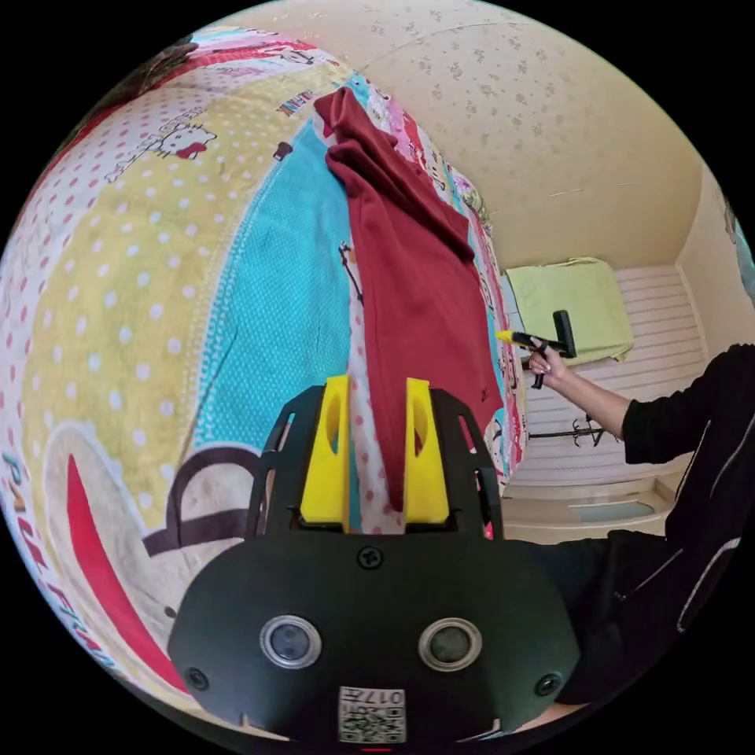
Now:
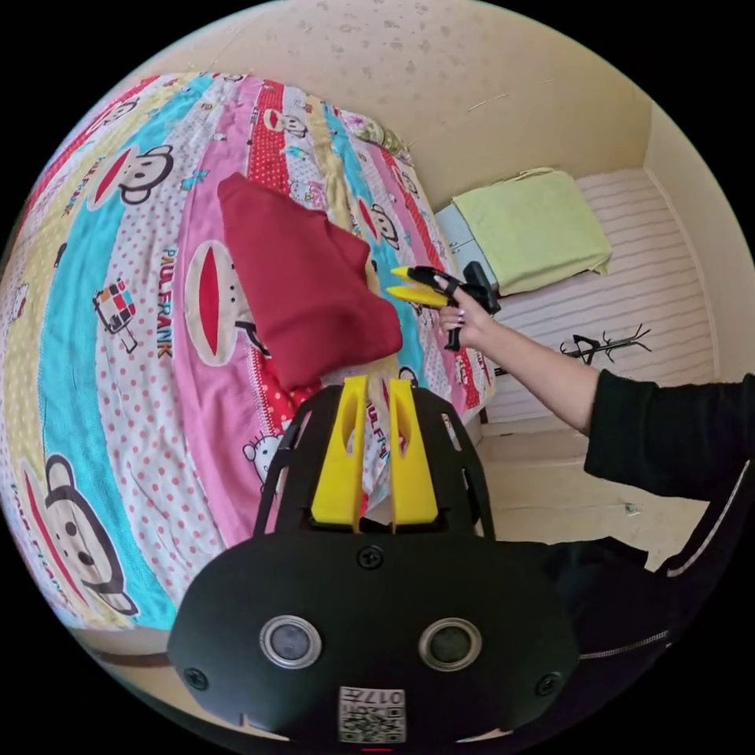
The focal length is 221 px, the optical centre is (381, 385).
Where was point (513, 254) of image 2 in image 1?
[549, 332]
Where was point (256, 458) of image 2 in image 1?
hidden
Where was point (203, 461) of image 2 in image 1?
hidden
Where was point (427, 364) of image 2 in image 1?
[504, 420]
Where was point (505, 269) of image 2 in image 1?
hidden
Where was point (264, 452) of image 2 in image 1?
hidden
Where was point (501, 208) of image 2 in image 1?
[547, 289]
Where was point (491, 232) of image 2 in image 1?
[535, 309]
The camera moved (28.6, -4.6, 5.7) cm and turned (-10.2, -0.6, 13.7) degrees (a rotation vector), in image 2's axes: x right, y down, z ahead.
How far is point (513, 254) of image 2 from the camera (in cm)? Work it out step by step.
Same point in image 1: (549, 332)
Lens distortion: too large to triangulate
Depth by eye ≈ 143.7 cm
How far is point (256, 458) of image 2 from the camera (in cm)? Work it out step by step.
Same point in image 1: hidden, so can't triangulate
Depth by eye ≈ 24.2 cm
